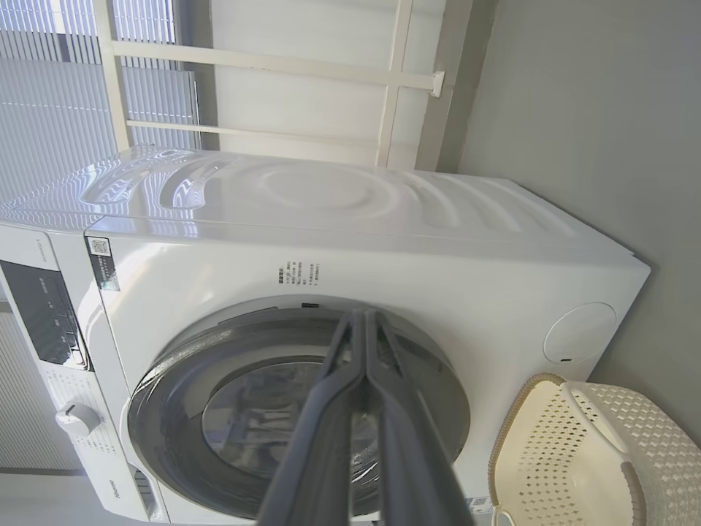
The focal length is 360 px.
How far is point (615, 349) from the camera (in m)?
0.512
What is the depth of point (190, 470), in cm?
48.7
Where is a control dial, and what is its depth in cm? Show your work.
Pixel: (77, 418)
Edges: (66, 403), (89, 433)
Apparent size = sqrt((89 - 66)^2 + (433 - 403)^2) = 38 px
True size ≈ 5.2 cm
Distance = focal length * true size / apparent size = 360 * 5.2 / 38 = 49.3 cm
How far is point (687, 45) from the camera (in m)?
0.415
